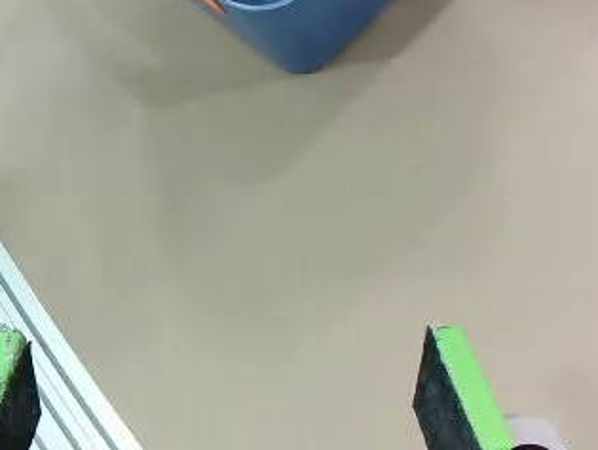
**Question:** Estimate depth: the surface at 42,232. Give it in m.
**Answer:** Roughly 0.482 m.

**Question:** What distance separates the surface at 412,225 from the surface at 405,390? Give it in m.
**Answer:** Best guess: 0.100 m.

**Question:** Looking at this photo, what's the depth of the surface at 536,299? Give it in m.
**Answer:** 0.392 m from the camera.

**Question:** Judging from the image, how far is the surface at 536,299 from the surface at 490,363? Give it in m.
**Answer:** approx 0.046 m

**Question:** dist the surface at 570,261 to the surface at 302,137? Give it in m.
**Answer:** About 0.190 m, straight-line.

